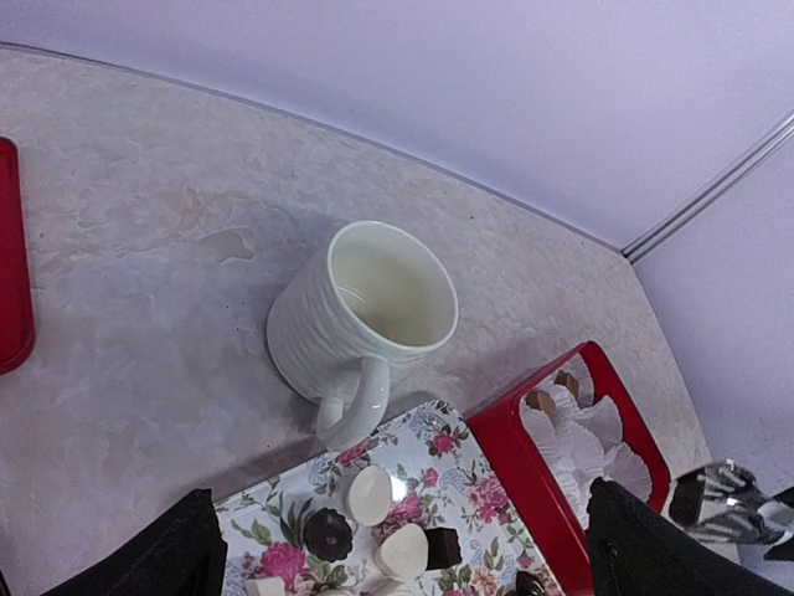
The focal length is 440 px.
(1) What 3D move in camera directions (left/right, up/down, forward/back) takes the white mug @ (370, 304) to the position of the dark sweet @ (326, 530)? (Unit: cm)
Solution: left 1.8 cm, then down 11.9 cm, then back 9.7 cm
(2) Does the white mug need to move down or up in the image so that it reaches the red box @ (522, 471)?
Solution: down
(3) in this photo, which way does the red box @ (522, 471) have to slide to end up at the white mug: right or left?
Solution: left
